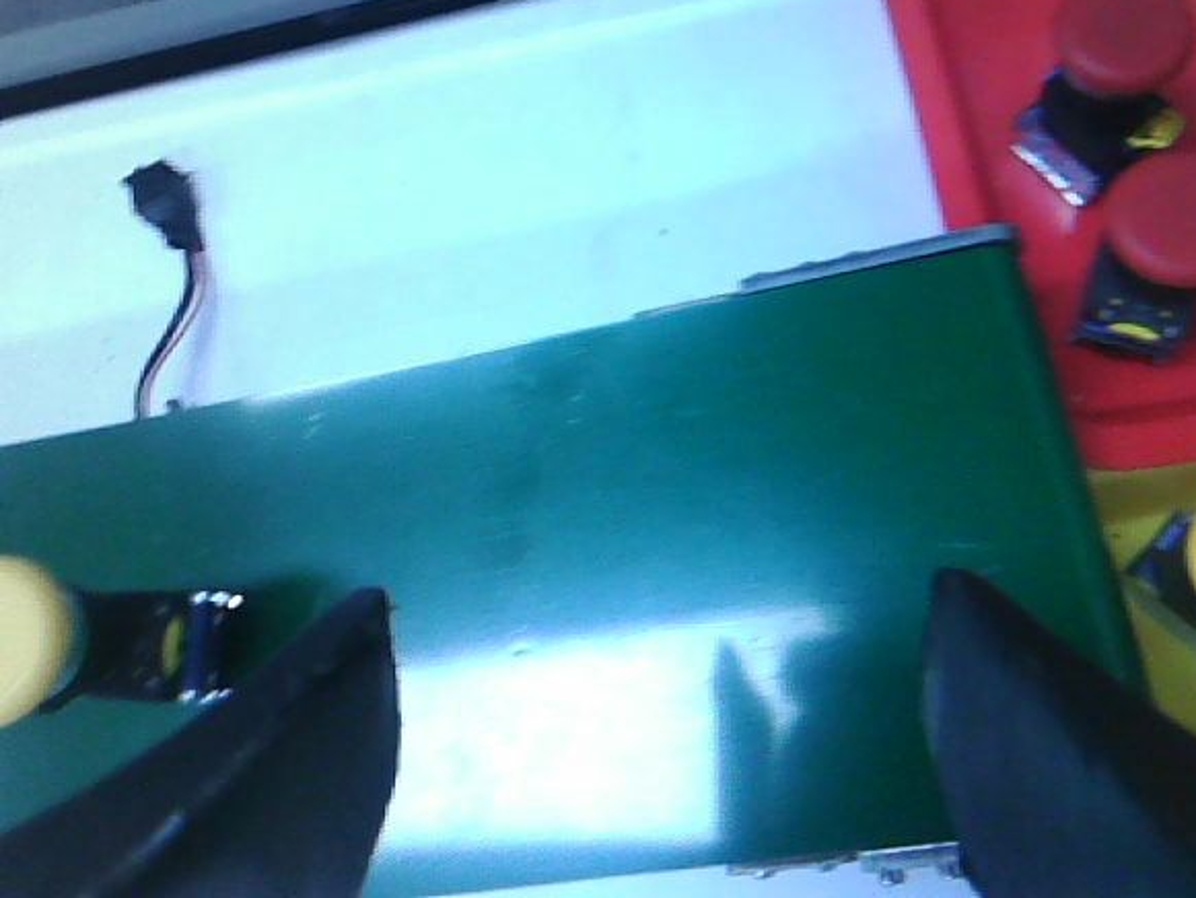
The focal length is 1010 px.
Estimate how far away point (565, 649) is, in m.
0.274
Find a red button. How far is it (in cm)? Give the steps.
Position in the image: (1182, 213)
Endpoints: (1184, 153), (1184, 287)
Span in pixels = 287 - 153 = 134 px
True span ≈ 3.6 cm
Depth = focal length * true span / span in pixels = 1010 * 3.6 / 134 = 27.1 cm
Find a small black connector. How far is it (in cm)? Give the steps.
Position in the image: (161, 192)
Endpoints: (151, 165), (183, 250)
Span in pixels = sqrt((183 - 151)^2 + (250 - 165)^2) = 91 px
True span ≈ 3.7 cm
Depth = focal length * true span / span in pixels = 1010 * 3.7 / 91 = 41.1 cm
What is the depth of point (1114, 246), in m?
0.271
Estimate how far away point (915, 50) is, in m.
0.348
